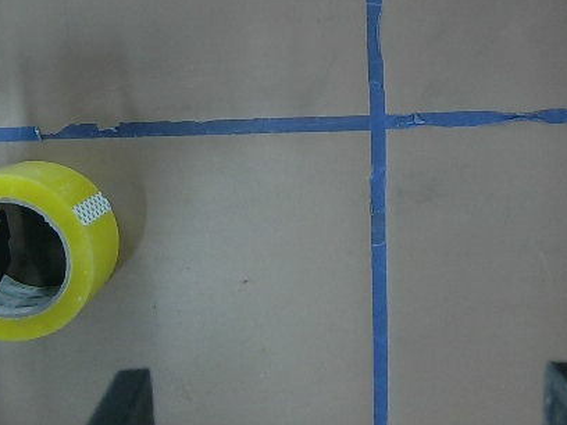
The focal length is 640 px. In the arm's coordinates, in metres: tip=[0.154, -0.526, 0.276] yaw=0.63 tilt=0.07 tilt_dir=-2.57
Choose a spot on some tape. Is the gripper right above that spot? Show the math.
Tape: at (50, 189)
Going straight down, the gripper lands at: (342, 198)
Gap right in the picture ~ -0.180 m
Gap up in the picture ~ 0.013 m
Picture right, in the arm's axes = (cos(yaw), sin(yaw)) = (cos(0.63), sin(0.63)) = (0.808, 0.589)
Picture up, in the arm's axes = (-sin(yaw), cos(yaw)) = (-0.589, 0.808)
Move = gap right * picture right + gap up * picture up = -0.180 * (0.808, 0.589) + 0.013 * (-0.589, 0.808) = (-0.153, -0.096) m
Goal = tip + move = (0.154, -0.526) + (-0.153, -0.096) = (0.001, -0.622) m
Length of the move = sqrt((-0.153)**2 + (-0.096)**2) = 0.181 m
Lined up (within 0.02 m)? 0.181 >= 0.02, so no
